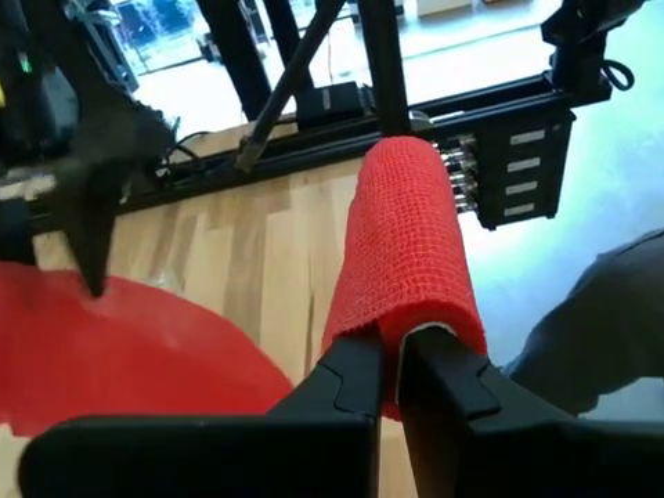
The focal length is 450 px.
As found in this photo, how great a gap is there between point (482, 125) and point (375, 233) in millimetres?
545

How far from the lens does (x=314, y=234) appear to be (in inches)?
21.24

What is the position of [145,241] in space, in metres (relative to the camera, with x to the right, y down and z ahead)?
(-0.254, -0.010, 0.611)

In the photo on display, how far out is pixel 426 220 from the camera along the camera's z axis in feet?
0.380

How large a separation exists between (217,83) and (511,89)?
2.612 meters

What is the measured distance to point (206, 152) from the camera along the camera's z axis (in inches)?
27.88

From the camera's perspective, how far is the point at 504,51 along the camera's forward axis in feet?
7.074

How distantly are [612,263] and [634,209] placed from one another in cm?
82.6

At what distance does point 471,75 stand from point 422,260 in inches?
87.51

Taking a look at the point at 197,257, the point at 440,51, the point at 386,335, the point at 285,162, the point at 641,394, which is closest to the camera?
the point at 386,335

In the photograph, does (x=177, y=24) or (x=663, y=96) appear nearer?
(x=663, y=96)

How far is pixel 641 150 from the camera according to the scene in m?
1.466

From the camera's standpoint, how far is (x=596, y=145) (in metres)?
1.531

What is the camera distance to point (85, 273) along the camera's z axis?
267 millimetres

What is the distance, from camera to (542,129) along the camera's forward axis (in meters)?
0.595

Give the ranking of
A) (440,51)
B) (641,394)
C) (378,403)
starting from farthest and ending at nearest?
(440,51) > (641,394) > (378,403)

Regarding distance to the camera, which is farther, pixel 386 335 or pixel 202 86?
pixel 202 86

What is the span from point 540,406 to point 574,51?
2.037 ft

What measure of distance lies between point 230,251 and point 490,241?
3.259 feet

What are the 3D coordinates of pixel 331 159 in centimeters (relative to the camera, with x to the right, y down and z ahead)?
(-0.1, -12.5, 63.2)

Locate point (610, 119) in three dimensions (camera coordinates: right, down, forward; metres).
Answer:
(1.018, -0.472, 1.617)

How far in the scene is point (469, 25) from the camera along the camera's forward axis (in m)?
2.458

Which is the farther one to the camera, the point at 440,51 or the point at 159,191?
the point at 440,51
